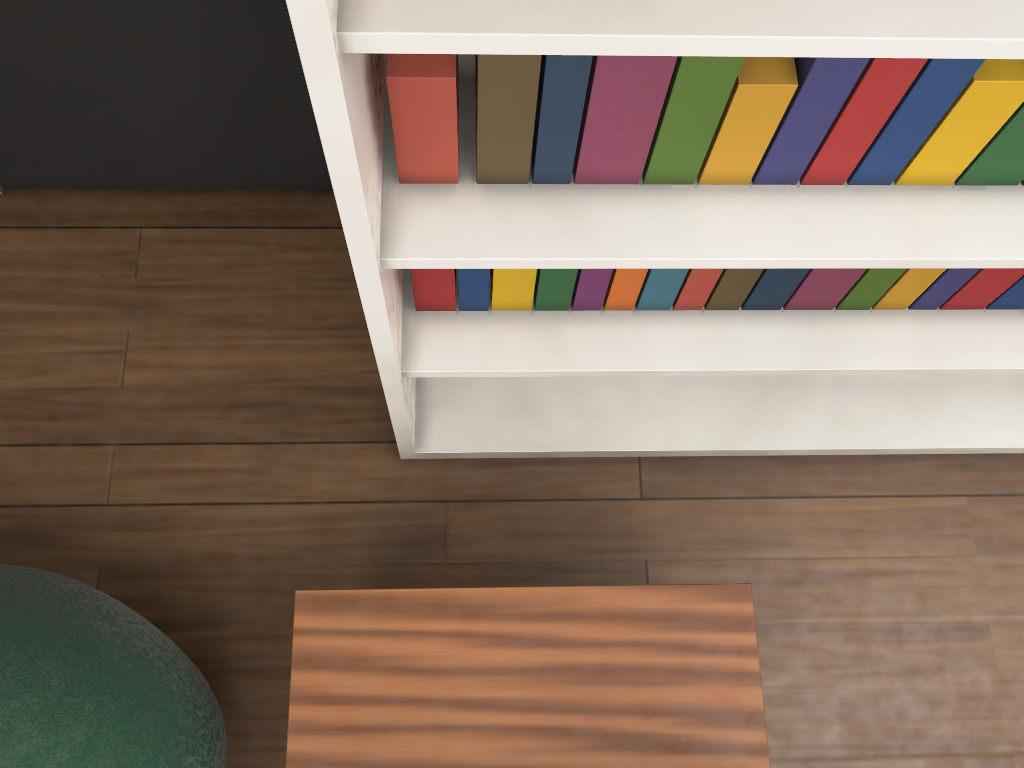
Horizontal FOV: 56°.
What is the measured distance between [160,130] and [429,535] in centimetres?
110.3

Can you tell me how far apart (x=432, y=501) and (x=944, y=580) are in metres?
1.164

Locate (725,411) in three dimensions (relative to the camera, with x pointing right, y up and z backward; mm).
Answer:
(493, -64, -2248)

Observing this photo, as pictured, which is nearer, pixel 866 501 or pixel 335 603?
pixel 335 603

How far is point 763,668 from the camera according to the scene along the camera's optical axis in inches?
82.74

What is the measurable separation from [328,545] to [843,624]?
3.771 ft

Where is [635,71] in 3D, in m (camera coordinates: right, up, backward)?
(0.148, 0.374, -1.164)

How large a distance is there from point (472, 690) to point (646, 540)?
0.742m

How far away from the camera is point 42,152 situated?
89.87 inches

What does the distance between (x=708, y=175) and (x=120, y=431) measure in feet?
4.927

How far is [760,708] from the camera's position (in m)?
1.565

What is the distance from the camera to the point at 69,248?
2.379 metres

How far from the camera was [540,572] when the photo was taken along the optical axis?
2153 millimetres

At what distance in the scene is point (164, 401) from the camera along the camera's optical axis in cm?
225.5

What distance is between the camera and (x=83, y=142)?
2.248m

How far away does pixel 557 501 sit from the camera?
221.0cm

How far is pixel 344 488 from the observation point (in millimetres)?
2201

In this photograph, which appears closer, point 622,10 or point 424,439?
point 622,10

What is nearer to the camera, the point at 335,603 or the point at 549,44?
the point at 549,44

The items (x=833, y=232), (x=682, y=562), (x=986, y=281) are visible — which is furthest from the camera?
(x=682, y=562)

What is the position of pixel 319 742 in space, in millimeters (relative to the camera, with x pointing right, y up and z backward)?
(-301, -561, -1521)

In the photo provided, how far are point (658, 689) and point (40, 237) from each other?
71.89 inches

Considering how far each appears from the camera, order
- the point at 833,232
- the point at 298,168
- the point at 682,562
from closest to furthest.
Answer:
1. the point at 833,232
2. the point at 682,562
3. the point at 298,168
